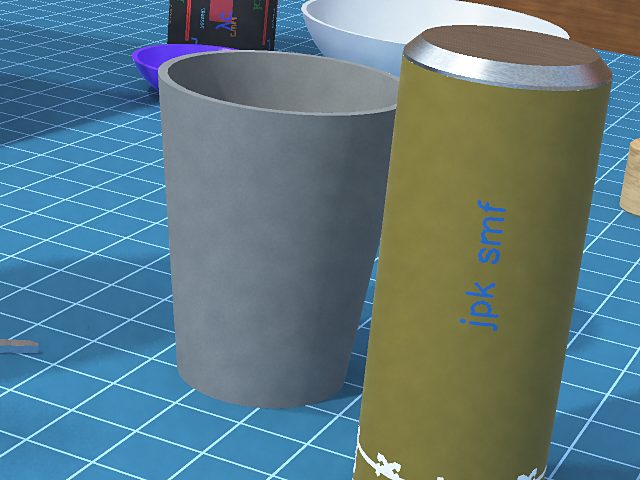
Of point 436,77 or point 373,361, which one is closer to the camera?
point 436,77

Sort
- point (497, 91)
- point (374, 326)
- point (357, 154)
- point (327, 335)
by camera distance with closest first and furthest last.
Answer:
point (497, 91), point (374, 326), point (357, 154), point (327, 335)

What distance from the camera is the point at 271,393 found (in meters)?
0.448

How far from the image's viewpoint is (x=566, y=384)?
1.606ft

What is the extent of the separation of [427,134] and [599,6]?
111.50 inches

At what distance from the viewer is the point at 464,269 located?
351mm

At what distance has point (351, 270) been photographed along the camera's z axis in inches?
17.33

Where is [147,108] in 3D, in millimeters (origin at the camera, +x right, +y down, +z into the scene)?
(-94, -72, 776)

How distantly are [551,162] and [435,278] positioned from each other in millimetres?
41

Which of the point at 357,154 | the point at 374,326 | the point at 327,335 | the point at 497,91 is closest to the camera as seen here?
the point at 497,91

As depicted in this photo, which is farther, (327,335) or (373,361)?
(327,335)

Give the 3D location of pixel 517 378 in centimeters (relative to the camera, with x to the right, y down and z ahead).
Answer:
(5.1, 3.5, 36.2)

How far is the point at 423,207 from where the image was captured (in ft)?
1.155

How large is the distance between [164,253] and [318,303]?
0.148 m

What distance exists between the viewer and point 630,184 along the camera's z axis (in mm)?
675

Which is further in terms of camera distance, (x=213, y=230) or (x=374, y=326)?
(x=213, y=230)

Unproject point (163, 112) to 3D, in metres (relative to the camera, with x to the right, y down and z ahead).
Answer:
(-0.048, -0.039, 0.433)

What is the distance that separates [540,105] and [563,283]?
1.98 inches

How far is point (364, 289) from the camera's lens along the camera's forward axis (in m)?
0.454

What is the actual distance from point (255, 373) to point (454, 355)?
10.3 centimetres

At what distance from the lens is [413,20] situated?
93.1 cm

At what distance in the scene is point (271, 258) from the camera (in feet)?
1.398

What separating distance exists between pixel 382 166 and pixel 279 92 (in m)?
0.067
